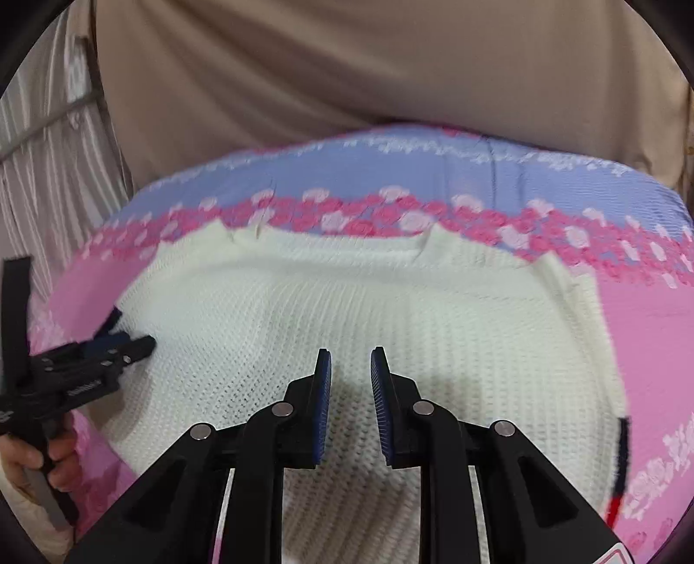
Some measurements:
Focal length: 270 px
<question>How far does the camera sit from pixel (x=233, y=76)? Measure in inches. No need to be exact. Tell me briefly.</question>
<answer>The camera sees pixel (x=233, y=76) at a depth of 16 inches.</answer>
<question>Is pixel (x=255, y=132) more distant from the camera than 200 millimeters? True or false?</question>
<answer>true</answer>
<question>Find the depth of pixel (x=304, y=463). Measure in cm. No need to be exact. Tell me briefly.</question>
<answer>Pixel (x=304, y=463) is at a depth of 6 centimeters.</answer>
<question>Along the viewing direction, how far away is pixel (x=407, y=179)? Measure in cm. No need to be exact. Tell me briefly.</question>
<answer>The camera sees pixel (x=407, y=179) at a depth of 34 centimeters.</answer>
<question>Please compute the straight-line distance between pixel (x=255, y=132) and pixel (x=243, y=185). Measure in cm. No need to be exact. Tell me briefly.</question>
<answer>The real-world distance between pixel (x=255, y=132) and pixel (x=243, y=185) is approximately 26 centimeters.</answer>
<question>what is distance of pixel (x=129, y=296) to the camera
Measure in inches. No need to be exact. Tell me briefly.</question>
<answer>From where the picture was taken, pixel (x=129, y=296) is about 9 inches away.</answer>
